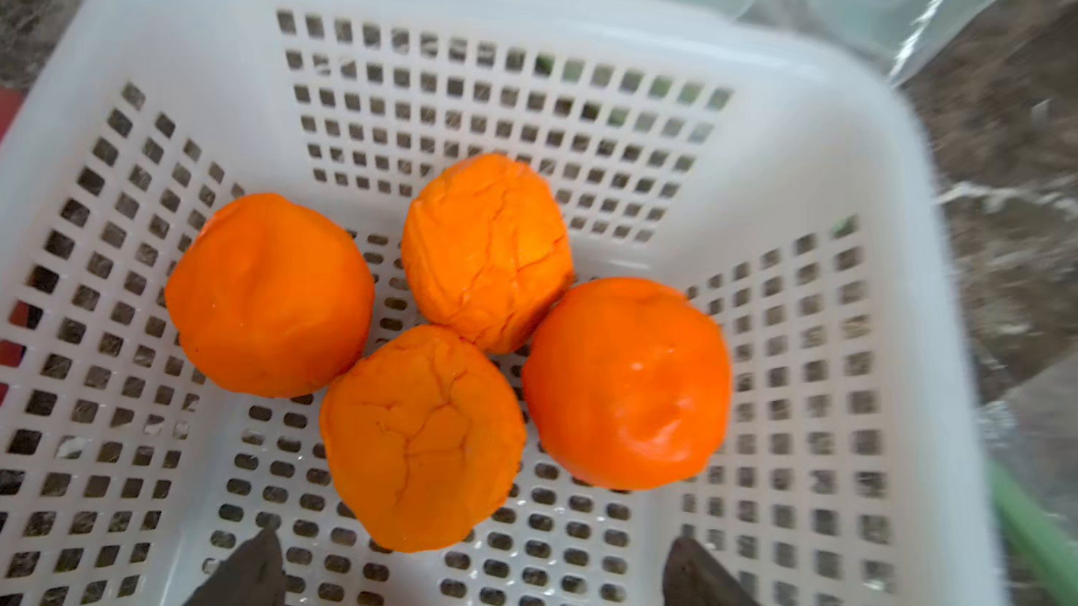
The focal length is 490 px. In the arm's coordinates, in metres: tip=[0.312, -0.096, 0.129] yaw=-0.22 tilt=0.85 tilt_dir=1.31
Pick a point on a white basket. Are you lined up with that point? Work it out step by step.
White basket: pixel (309, 73)
Spot straight below the gripper: (457, 540)
Offset right in the picture ≈ -0.058 m
Offset up in the picture ≈ 0.152 m
Picture right, in the arm's axes = (cos(yaw), sin(yaw)) = (cos(-0.22), sin(-0.22)) = (0.976, -0.218)
Picture up, in the arm's axes = (-sin(yaw), cos(yaw)) = (0.218, 0.976)
Move = offset right · picture right + offset up · picture up = -0.058 · (0.976, -0.218) + 0.152 · (0.218, 0.976) = (-0.023, 0.161) m
Goal = tip + move = (0.312, -0.096) + (-0.023, 0.161) = (0.289, 0.065) m
Length of the move = √((-0.023)² + 0.161²) = 0.163 m
Lined up (within 0.02 m)? 0.163 ≥ 0.02, so no
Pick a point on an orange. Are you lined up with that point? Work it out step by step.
Orange: pixel (625, 376)
Spot straight below the gripper: (457, 540)
Offset right in the picture ≈ 0.053 m
Offset up in the picture ≈ 0.045 m
Picture right, in the arm's axes = (cos(yaw), sin(yaw)) = (cos(-0.22), sin(-0.22)) = (0.976, -0.218)
Picture up, in the arm's axes = (-sin(yaw), cos(yaw)) = (0.218, 0.976)
Move = offset right · picture right + offset up · picture up = 0.053 · (0.976, -0.218) + 0.045 · (0.218, 0.976) = (0.062, 0.032) m
Goal = tip + move = (0.312, -0.096) + (0.062, 0.032) = (0.374, -0.064) m
Length of the move = √(0.062² + 0.032²) = 0.070 m
Lined up (within 0.02 m)? 0.070 ≥ 0.02, so no
